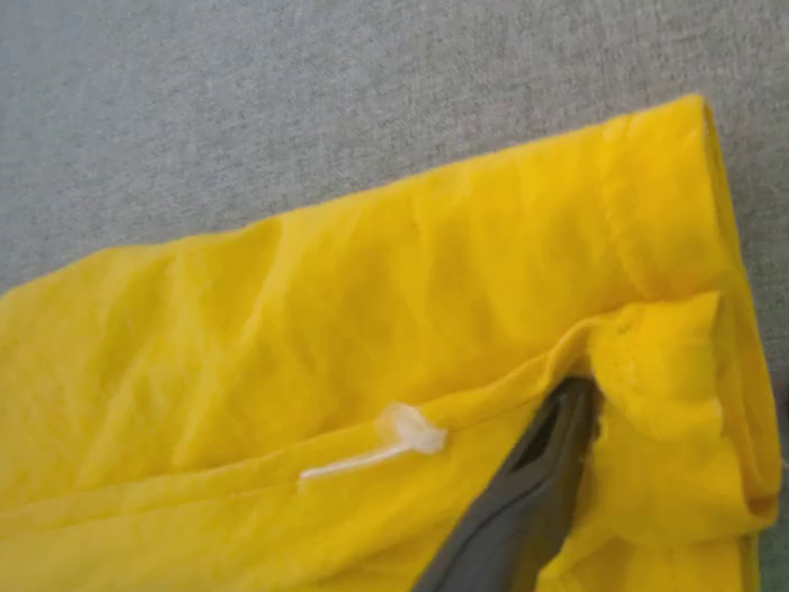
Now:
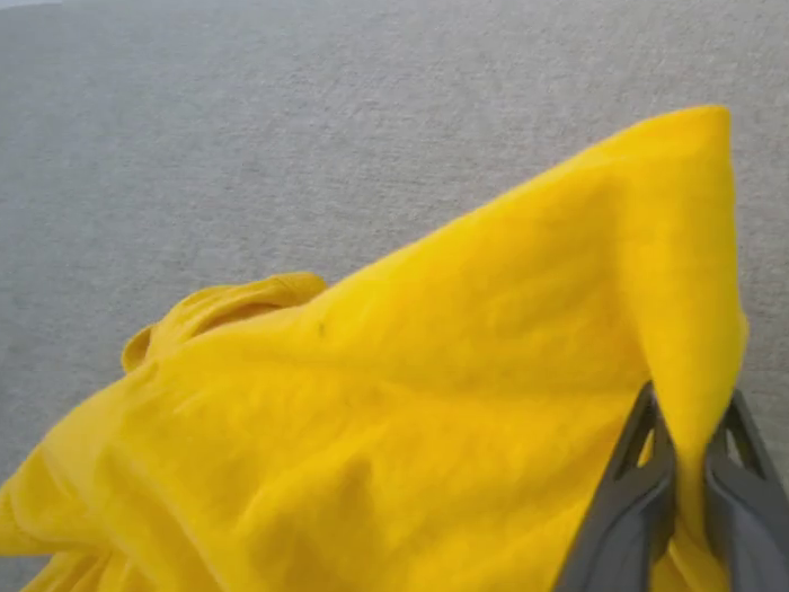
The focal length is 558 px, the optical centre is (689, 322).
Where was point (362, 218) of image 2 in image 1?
[92, 11]
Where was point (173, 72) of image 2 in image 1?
out of view
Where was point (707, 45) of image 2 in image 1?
out of view
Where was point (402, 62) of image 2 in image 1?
out of view
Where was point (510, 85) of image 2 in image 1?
out of view
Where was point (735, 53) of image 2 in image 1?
out of view
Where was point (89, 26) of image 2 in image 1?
out of view
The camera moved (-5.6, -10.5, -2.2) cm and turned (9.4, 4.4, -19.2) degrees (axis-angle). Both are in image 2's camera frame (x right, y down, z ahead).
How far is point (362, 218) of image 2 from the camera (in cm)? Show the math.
Match in image 1: (92, 11)
Lens distortion: too large to triangulate
Depth by eye ≈ 21.0 cm
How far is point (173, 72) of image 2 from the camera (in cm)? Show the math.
Match in image 1: out of view, so can't triangulate
Depth by eye ≈ 28.1 cm
